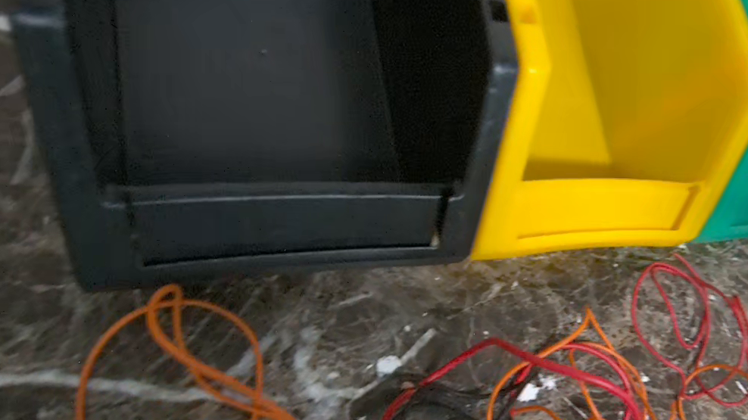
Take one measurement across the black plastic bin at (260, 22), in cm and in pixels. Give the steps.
True size ≈ 11.7 cm
Opposite edges: (21, 62), (509, 32)
Size in the image = √((509 − 21)² + (62 − 32)²) = 489 px
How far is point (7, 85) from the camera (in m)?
0.163
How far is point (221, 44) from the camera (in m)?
0.192
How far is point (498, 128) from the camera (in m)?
0.156
